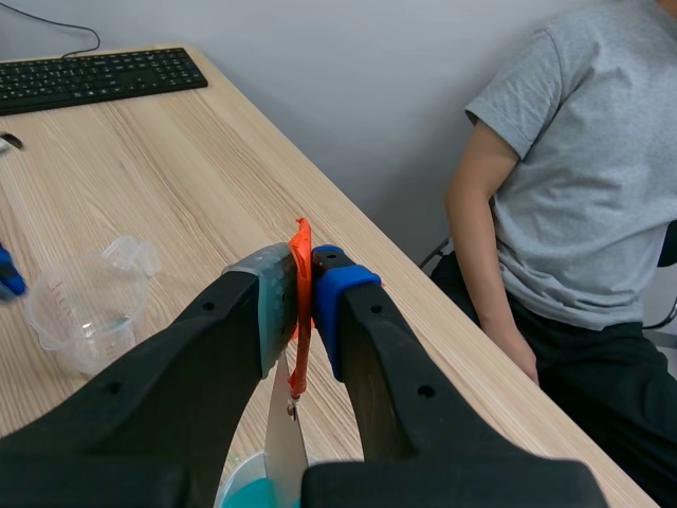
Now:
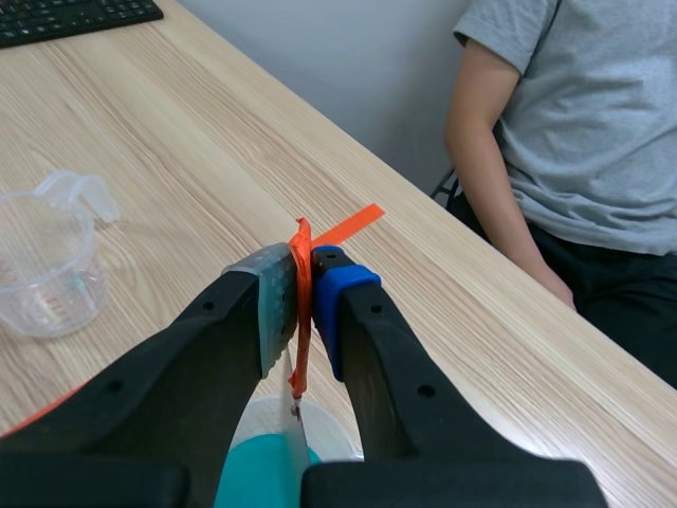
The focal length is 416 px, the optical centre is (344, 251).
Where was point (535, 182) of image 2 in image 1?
[517, 258]
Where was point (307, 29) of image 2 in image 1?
[330, 100]
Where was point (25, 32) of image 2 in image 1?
[91, 93]
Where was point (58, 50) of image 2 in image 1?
[116, 111]
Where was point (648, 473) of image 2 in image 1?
out of view
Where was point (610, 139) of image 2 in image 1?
[590, 230]
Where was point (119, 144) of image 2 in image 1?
[161, 202]
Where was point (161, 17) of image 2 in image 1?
[205, 85]
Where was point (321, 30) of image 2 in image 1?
[343, 102]
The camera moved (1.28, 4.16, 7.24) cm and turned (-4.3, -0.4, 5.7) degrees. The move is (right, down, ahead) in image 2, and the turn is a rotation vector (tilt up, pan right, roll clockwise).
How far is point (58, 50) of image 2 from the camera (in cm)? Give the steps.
In image 1: (116, 111)
Lens distortion: small
Corrected for the turn = (116, 111) rotated by (4.3, 0.4, -5.7) degrees = (99, 100)
Parallax in y = 100 - 50 = 50 px
Pixels from centre = 100 - 251 = -151 px
Depth = (focal length * move down - pixels from centre * move ahead) / parallax = (416 * 4.16 - (-151) * 7.24) / 50 = (1730.56 - (-1093.24)) / 50 = 2823.8 / 50 = 56.5 cm
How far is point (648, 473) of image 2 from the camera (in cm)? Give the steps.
In image 1: out of view, so can't triangulate
Estimated depth ≈ 33.7 cm
